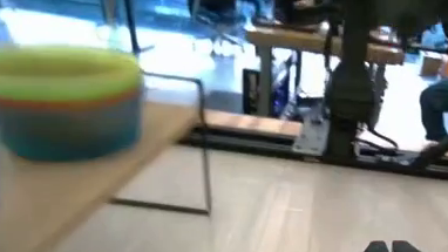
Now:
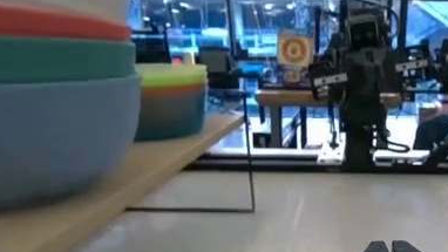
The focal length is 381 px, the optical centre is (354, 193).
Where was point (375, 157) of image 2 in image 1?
[359, 150]
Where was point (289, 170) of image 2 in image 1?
[262, 154]
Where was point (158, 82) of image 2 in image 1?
[69, 95]
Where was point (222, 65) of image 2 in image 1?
out of view
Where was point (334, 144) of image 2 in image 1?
[317, 122]
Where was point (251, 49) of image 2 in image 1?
out of view
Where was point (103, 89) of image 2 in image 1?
out of view
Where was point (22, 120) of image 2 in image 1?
out of view
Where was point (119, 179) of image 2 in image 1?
out of view
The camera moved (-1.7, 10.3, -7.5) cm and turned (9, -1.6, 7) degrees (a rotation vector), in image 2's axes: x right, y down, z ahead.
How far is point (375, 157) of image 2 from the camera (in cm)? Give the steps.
In image 1: (359, 150)
Lens distortion: small
Without the rotation = (359, 150) rotated by (-9, 1.6, -7) degrees = (368, 209)
Parallax in y = 209 - 157 = 52 px
Pixels from centre = 209 - 193 = 16 px
Depth = (focal length * move down - pixels from centre * move ahead) / parallax = (381 * 10.3 - 16 * (-7.5)) / 52 = (3924.3 - (-120)) / 52 = 4044.3 / 52 = 77.8 cm
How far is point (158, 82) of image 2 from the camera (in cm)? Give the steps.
In image 1: (69, 95)
Lens distortion: small
Without the rotation = (69, 95) rotated by (-9, 1.6, -7) degrees = (85, 191)
Parallax in y = 191 - 82 = 109 px
Pixels from centre = 191 - 193 = -2 px
Depth = (focal length * move down - pixels from centre * move ahead) / parallax = (381 * 10.3 - (-2) * (-7.5)) / 109 = (3924.3 - 15) / 109 = 3909.3 / 109 = 35.9 cm
